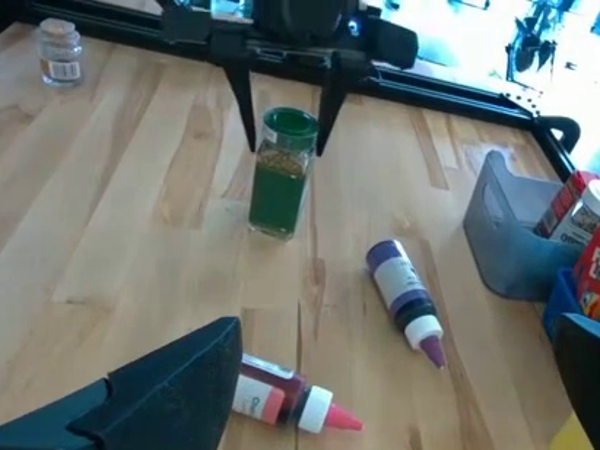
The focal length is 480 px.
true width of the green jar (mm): 41
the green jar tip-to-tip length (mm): 112
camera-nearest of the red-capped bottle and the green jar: red-capped bottle
